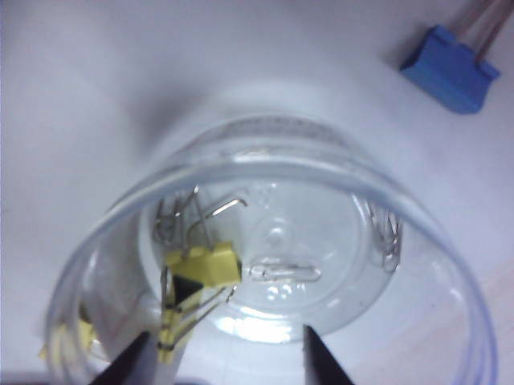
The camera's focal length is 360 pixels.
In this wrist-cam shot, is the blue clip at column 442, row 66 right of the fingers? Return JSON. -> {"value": true}
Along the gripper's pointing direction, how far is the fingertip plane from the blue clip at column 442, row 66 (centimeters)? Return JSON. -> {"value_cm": 5.0}
